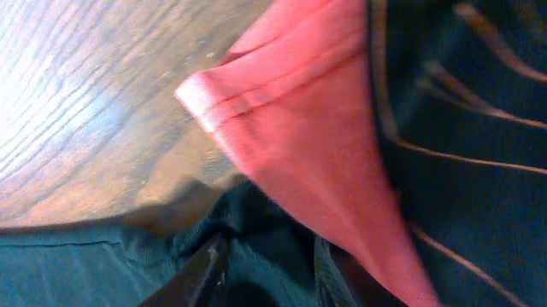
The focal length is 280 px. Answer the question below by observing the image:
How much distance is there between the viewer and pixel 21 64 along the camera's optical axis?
172 mm

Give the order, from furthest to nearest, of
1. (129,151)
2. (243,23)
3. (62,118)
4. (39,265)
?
(39,265)
(62,118)
(129,151)
(243,23)

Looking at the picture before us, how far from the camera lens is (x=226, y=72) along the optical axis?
0.346 feet

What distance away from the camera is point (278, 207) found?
10.3 centimetres

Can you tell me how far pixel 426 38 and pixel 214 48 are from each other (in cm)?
7.4

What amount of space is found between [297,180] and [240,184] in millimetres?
24

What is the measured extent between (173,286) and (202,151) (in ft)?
0.21

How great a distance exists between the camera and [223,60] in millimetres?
108

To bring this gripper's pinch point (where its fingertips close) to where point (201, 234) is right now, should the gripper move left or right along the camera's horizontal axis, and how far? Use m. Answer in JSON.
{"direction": "left", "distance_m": 0.030}

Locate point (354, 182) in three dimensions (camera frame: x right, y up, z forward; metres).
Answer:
(0.028, -0.010, 0.093)

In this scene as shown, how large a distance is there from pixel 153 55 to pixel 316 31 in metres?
0.07

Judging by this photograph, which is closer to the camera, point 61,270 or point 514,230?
point 514,230

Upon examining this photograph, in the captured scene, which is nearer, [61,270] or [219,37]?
[219,37]

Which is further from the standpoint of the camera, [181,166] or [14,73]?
[14,73]

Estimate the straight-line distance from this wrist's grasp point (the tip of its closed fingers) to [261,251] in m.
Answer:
0.01

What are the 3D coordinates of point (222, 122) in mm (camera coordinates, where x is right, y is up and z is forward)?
(-19, 12, 107)

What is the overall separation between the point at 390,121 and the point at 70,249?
0.630 feet

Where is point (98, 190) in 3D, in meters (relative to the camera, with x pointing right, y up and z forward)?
(-0.094, -0.021, 0.150)

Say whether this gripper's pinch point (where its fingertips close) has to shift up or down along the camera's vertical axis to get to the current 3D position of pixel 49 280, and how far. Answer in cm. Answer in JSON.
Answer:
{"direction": "down", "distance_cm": 5.1}

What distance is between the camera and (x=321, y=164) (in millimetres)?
96

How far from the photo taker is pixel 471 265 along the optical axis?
8.5 centimetres

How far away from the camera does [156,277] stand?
0.13m

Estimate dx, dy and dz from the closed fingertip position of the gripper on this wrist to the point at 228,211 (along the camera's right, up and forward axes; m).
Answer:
(-0.017, 0.011, 0.015)

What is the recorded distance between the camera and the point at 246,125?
0.10m

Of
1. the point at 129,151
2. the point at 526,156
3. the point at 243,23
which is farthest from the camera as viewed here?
the point at 129,151

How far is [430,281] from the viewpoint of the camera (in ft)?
0.30

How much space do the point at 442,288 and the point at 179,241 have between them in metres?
0.10
